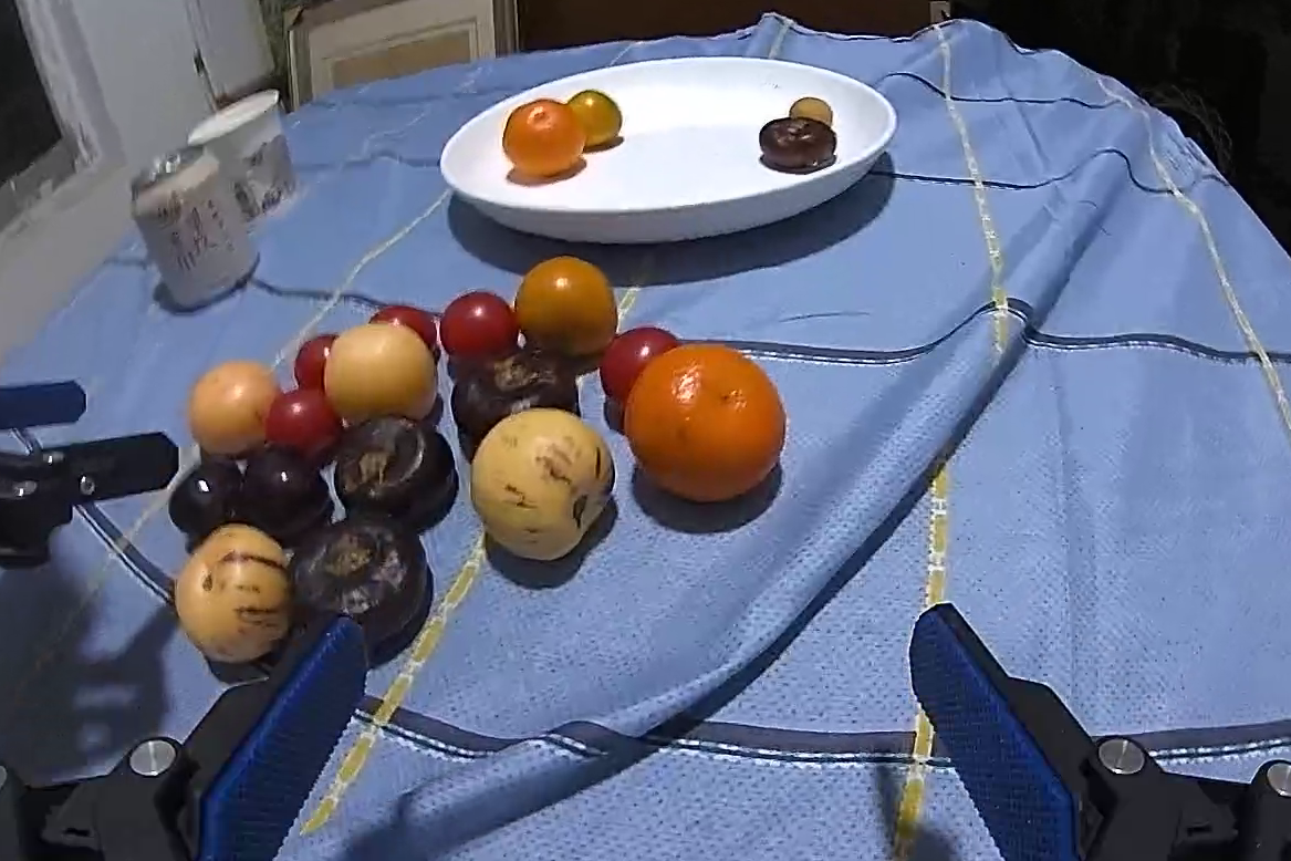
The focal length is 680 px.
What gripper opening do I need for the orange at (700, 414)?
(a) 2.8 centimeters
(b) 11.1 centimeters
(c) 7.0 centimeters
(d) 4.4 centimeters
(d) 4.4 centimeters
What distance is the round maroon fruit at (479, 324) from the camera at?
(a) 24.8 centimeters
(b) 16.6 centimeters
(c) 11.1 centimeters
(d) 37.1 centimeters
(a) 24.8 centimeters
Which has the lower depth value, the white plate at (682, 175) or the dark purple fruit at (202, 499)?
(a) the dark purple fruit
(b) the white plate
(a) the dark purple fruit
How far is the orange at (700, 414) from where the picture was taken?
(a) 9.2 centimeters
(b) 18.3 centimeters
(b) 18.3 centimeters
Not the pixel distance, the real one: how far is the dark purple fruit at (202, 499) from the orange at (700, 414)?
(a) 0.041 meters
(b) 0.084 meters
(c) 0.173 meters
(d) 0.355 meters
(c) 0.173 meters
